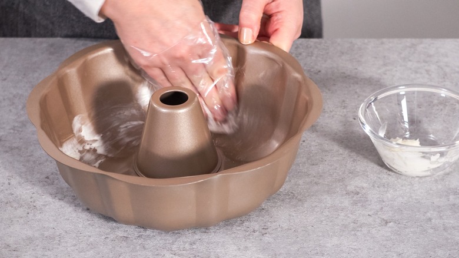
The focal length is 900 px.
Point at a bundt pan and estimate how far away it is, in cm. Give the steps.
Pixel: (121, 119)
Edges: (39, 136), (300, 136)
Span in pixels = 300 - 39 = 261 px
Actual span ~ 22.9 cm
Distance = focal length * actual span / span in pixels = 900 * 22.9 / 261 = 79.0 cm
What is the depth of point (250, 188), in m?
0.686
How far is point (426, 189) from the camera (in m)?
0.770
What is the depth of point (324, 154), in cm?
81.1
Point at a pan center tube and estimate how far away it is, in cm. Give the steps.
Pixel: (175, 137)
Edges: (173, 86), (178, 176)
Span in pixels = sqrt((178 - 173)**2 + (176 - 86)**2) = 90 px
Actual span ~ 7.4 cm
Distance = focal length * actual span / span in pixels = 900 * 7.4 / 90 = 74.0 cm
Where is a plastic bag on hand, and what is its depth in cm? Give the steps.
Pixel: (198, 73)
Edges: (125, 45), (236, 111)
Span in pixels = sqrt((236 - 125)**2 + (111 - 45)**2) = 129 px
Actual span ~ 11.9 cm
Distance = focal length * actual span / span in pixels = 900 * 11.9 / 129 = 83.0 cm
